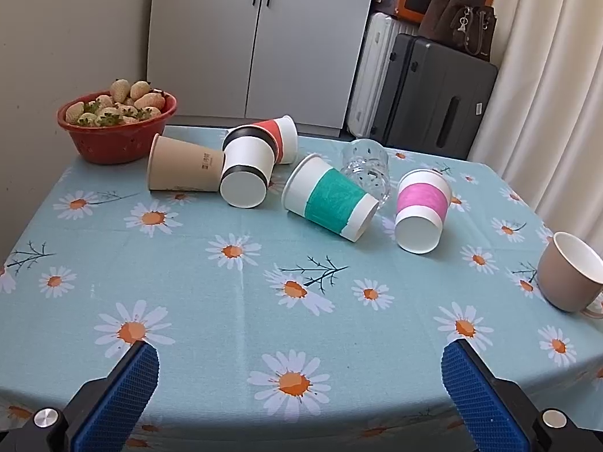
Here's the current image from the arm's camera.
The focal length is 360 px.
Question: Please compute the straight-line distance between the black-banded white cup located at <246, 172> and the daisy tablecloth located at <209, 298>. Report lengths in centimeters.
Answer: 15.3 cm

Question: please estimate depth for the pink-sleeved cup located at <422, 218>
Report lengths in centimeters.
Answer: 37.6 cm

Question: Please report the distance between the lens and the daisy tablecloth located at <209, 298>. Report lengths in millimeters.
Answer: 303 mm

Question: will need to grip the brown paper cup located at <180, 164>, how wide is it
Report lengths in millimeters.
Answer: 59 mm

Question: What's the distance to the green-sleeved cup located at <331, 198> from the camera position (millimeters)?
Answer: 376 mm

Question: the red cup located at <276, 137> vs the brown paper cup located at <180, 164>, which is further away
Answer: the red cup

